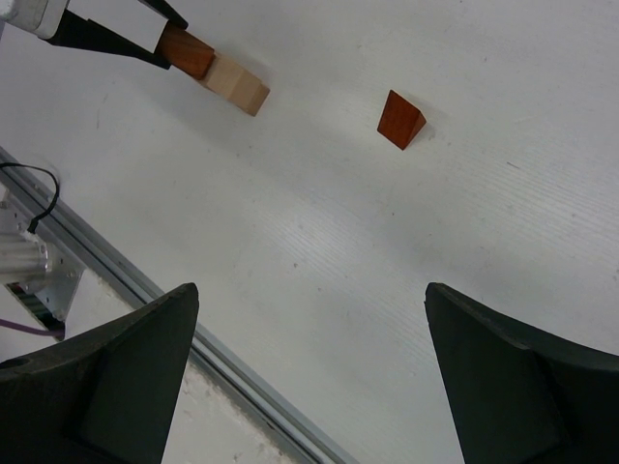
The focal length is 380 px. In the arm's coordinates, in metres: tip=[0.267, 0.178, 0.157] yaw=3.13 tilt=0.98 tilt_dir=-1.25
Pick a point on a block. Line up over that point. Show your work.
Block: pixel (402, 121)
Where the gripper would land: (407, 265)
Gap right in the picture ≈ 0.001 m
Gap up in the picture ≈ 0.109 m
Picture right, in the arm's axes = (cos(yaw), sin(yaw)) = (cos(3.13), sin(3.13)) = (-1.000, 0.012)
Picture up, in the arm's axes = (-sin(yaw), cos(yaw)) = (-0.012, -1.000)
Move = gap right * picture right + gap up * picture up = 0.001 * (-1.000, 0.012) + 0.109 * (-0.012, -1.000) = (-0.002, -0.109) m
Target = tip + move = (0.267, 0.178) + (-0.002, -0.109) = (0.265, 0.069) m
Distance to move = sqrt((-0.002)^2 + (-0.109)^2) = 0.109 m
Already lined up (within 0.02 m)? 0.109 >= 0.02, so no
